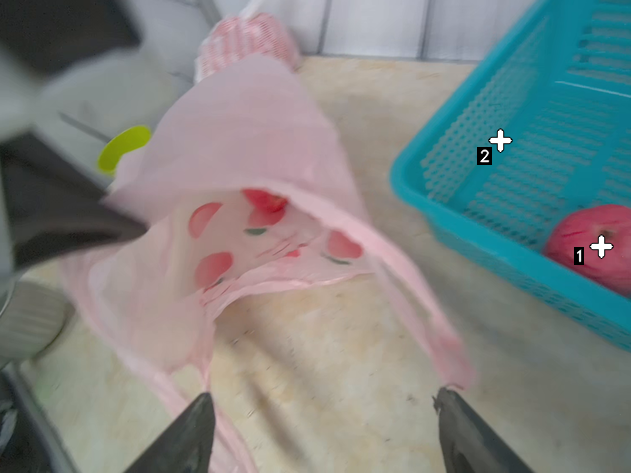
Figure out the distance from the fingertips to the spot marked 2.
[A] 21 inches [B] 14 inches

[B]

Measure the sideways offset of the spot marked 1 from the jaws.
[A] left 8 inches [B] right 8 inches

[B]

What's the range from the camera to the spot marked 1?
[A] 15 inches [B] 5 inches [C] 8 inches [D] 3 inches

[C]

